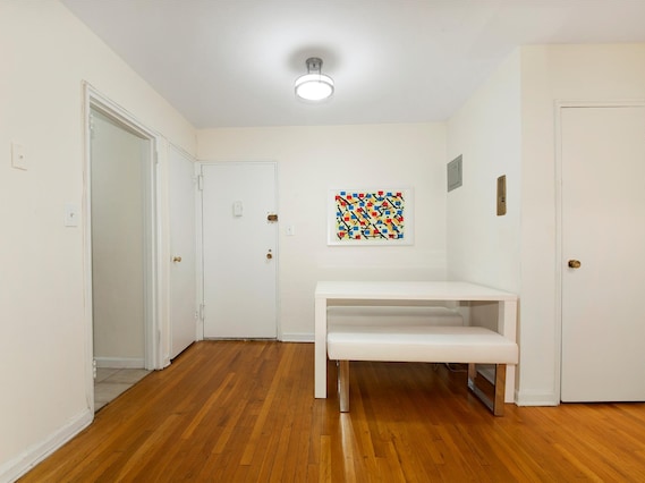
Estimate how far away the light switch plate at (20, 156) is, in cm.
134.8
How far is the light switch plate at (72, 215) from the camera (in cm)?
162.8
